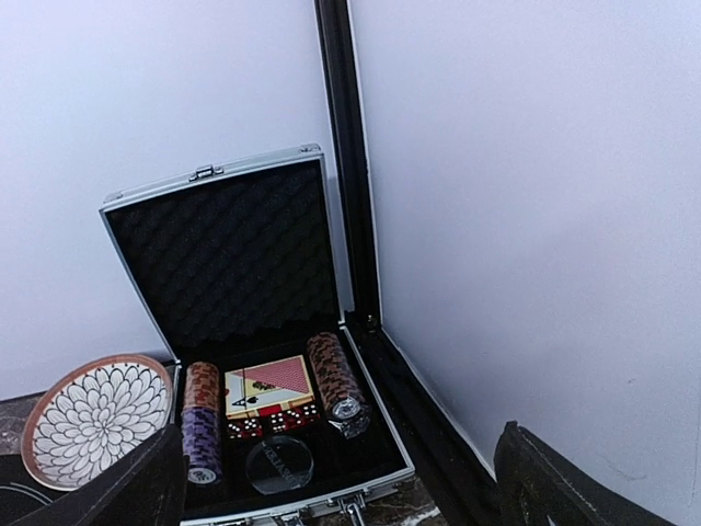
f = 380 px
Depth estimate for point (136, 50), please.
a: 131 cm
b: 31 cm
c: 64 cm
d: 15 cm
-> b: 31 cm
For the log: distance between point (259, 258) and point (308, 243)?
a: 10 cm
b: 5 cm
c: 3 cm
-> b: 5 cm
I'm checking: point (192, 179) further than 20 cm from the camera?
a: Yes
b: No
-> a: Yes
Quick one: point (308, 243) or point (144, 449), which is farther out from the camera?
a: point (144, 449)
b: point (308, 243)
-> b: point (308, 243)
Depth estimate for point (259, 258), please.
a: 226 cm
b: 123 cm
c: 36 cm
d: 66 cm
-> c: 36 cm
